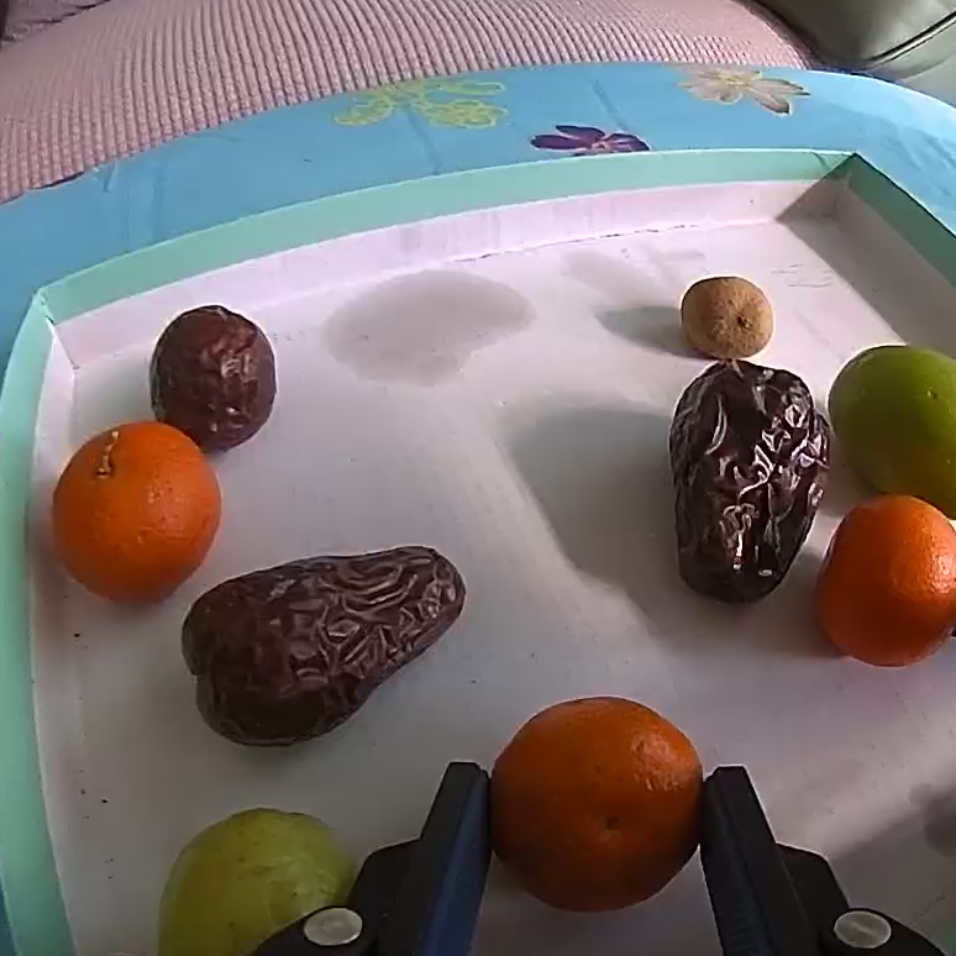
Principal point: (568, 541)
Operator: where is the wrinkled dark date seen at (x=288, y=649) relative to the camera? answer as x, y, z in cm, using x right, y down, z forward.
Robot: (-4.9, 1.0, 11.8)
